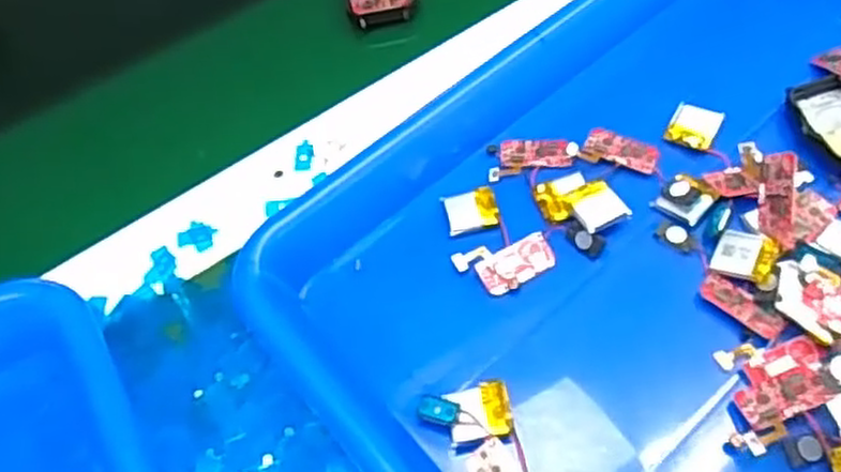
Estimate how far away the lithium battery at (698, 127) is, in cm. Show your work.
Edges: (669, 119), (717, 134)
Physical size ~ 2.1 cm
Size in pixels = sqrt((717 - 669)**2 + (134 - 119)**2) = 50 px
Focal length ~ 780 px
Distance from the camera = focal length * physical size / size in pixels = 780 * 2.1 / 50 = 32.8 cm
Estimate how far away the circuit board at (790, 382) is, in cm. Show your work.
Edges: (733, 400), (824, 361)
Physical size ~ 3.4 cm
Size in pixels = sqrt((824 - 733)**2 + (400 - 361)**2) = 99 px
Distance from the camera = focal length * physical size / size in pixels = 780 * 3.4 / 99 = 26.8 cm
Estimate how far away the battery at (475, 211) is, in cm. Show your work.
Edges: (446, 216), (497, 204)
Physical size ~ 2.1 cm
Size in pixels = sqrt((497 - 446)**2 + (216 - 204)**2) = 52 px
Distance from the camera = focal length * physical size / size in pixels = 780 * 2.1 / 52 = 31.5 cm
